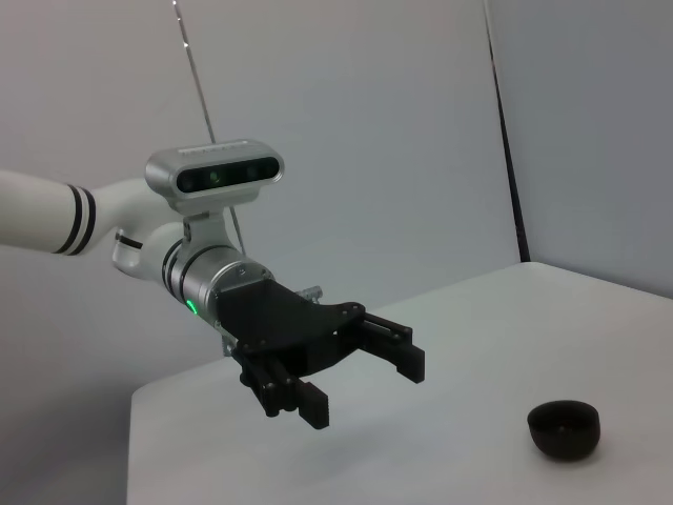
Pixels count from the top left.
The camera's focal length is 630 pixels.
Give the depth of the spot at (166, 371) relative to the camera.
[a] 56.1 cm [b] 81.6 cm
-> b
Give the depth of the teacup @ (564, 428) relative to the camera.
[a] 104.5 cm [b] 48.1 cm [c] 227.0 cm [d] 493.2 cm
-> b
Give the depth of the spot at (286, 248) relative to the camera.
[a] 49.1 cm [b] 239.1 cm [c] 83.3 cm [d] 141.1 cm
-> c
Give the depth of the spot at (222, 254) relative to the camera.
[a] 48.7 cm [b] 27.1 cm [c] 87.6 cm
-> a
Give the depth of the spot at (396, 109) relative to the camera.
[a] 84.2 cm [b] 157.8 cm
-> a
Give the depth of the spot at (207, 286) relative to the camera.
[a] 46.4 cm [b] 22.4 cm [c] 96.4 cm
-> a
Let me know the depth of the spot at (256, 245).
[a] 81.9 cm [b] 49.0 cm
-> a
